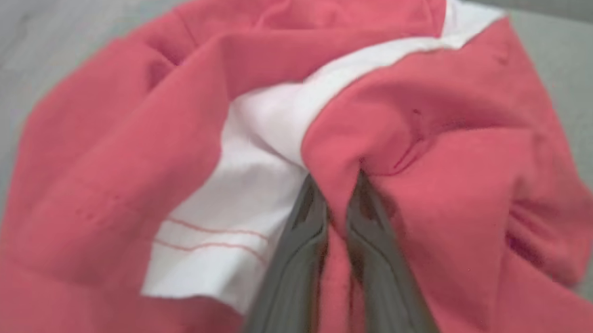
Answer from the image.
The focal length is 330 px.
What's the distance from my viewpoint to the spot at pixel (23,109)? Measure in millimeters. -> 631 millimeters from the camera.
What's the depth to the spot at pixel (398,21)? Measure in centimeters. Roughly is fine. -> It's about 15 centimeters away.
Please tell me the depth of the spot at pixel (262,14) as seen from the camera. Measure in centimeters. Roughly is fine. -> I'd say 15 centimeters.
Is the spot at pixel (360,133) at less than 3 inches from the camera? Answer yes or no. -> No.
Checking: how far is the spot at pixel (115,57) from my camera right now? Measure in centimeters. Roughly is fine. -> Roughly 13 centimeters from the viewpoint.
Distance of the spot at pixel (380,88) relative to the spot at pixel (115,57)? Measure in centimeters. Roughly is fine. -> That's roughly 10 centimeters.
